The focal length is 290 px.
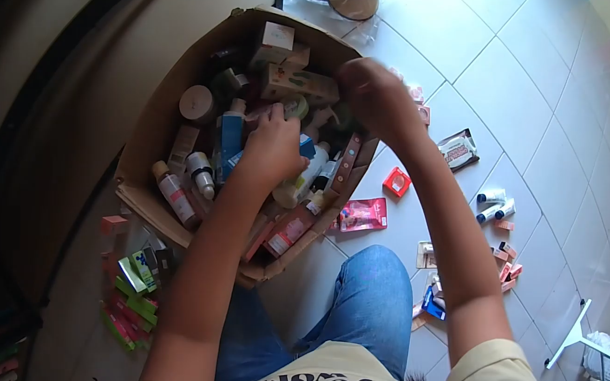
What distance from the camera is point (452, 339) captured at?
27.5 centimetres

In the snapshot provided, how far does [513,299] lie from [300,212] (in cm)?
85.8

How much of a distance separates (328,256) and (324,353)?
1.048 ft

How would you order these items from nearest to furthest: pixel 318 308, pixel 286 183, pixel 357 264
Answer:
pixel 286 183, pixel 357 264, pixel 318 308

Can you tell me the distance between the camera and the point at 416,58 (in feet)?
2.469

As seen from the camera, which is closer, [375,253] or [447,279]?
[447,279]

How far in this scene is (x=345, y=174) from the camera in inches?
17.02

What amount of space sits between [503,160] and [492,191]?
0.126m

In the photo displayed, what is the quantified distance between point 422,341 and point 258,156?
0.681 m

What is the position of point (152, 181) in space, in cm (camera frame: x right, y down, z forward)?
(-26.7, -2.3, 45.3)

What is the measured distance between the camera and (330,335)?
1.570 ft

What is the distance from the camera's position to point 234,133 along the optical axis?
41.8 centimetres

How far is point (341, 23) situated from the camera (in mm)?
741

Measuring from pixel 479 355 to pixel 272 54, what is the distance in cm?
48.9

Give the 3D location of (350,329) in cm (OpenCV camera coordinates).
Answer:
(8.3, 25.4, 47.6)

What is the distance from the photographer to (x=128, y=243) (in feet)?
2.091

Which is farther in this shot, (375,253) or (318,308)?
(318,308)

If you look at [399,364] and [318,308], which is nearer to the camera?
[399,364]

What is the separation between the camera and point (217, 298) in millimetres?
299

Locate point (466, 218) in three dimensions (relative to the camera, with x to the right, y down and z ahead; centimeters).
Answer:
(18.9, 2.8, 29.7)

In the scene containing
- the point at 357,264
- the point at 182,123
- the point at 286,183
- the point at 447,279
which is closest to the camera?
the point at 447,279

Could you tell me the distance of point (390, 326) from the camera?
0.469 meters

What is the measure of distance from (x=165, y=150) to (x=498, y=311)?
1.839 ft
